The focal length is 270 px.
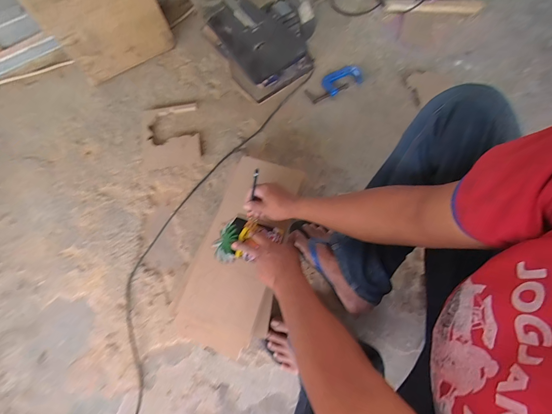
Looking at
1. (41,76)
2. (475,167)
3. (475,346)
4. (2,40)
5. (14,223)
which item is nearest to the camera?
(475,346)

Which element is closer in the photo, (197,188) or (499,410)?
(499,410)

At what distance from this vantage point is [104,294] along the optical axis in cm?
69.3

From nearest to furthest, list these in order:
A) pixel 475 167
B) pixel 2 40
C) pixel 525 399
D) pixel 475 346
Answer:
pixel 525 399, pixel 475 346, pixel 475 167, pixel 2 40

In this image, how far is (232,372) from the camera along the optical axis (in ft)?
2.083

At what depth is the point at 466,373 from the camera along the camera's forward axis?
0.255 meters

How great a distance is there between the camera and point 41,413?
2.031 ft

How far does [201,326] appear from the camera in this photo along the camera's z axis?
1.979ft

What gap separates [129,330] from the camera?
663 mm

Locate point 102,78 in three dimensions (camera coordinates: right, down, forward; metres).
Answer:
(-0.593, -0.441, 0.920)

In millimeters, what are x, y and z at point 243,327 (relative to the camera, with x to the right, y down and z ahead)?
(-73, 272, 609)

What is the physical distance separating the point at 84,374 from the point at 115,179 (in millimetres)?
510

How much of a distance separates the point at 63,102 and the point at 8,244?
1.609 feet

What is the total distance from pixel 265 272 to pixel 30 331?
24.97 inches

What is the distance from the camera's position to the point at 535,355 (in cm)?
20.1

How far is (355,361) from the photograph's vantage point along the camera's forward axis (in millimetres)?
329

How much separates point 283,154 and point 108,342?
68.3 centimetres

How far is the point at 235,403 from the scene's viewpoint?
2.018 ft

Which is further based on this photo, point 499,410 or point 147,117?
point 147,117

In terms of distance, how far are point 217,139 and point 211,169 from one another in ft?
0.346

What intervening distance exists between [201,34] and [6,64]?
2.169 feet

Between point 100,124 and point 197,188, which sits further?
point 100,124

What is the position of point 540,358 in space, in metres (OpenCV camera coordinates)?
(0.192, 0.110, 0.196)
